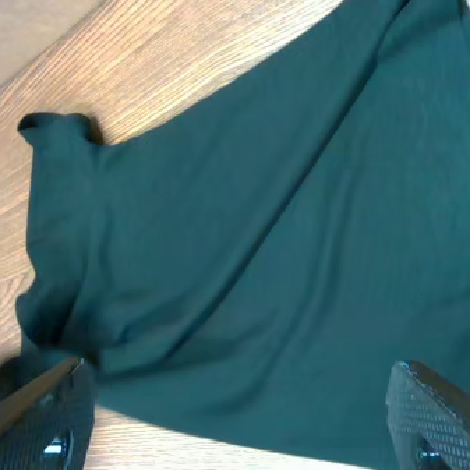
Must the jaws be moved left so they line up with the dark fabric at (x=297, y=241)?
No.
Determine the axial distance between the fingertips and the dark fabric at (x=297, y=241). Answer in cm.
27.2
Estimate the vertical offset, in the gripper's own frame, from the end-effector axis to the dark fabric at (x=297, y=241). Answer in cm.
down: 10.9
